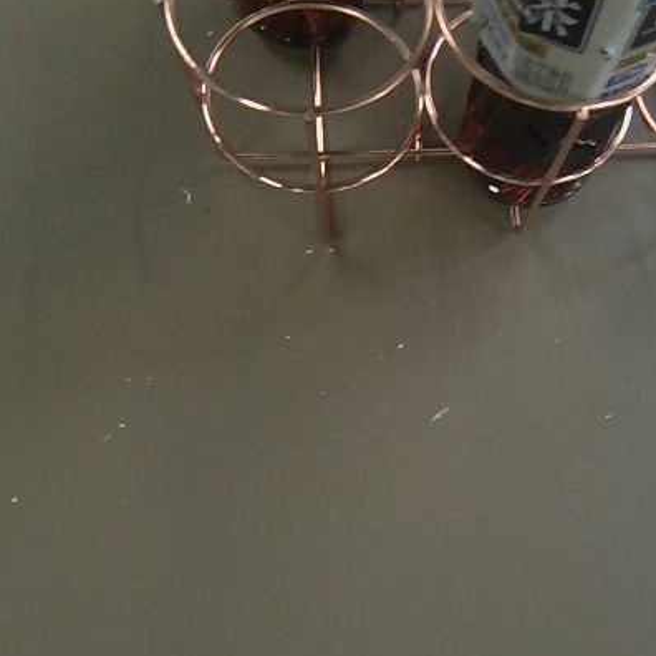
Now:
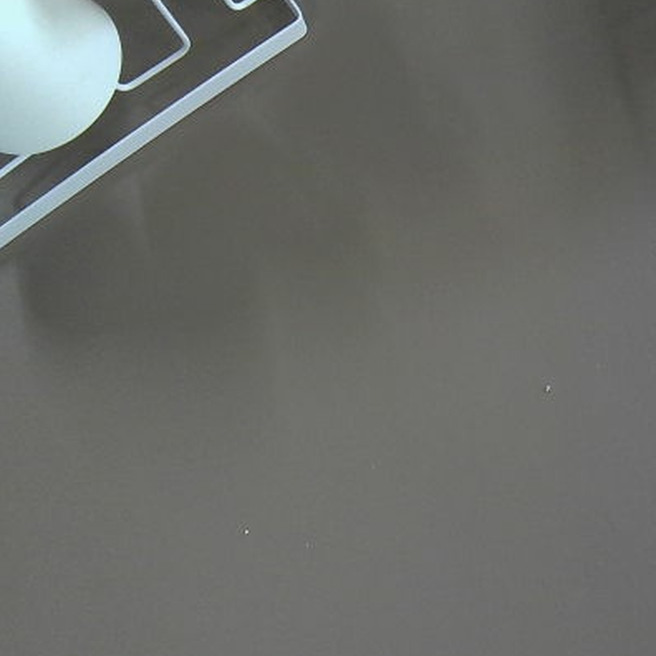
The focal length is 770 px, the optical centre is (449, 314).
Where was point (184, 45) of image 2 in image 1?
out of view
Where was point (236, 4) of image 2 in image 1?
out of view
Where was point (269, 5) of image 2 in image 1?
out of view
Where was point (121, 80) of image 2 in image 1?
out of view
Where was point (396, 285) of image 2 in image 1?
out of view
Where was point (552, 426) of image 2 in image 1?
out of view
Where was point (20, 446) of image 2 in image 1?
out of view
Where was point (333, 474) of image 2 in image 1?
out of view
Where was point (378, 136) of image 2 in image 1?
out of view
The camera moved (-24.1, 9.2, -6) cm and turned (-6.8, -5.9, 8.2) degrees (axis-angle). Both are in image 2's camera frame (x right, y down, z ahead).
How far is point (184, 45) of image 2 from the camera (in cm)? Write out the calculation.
Same point in image 1: out of view, so can't triangulate
Depth by eye ≈ 40.6 cm
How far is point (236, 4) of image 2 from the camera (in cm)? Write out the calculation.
Same point in image 1: out of view, so can't triangulate
Depth by eye ≈ 40.6 cm
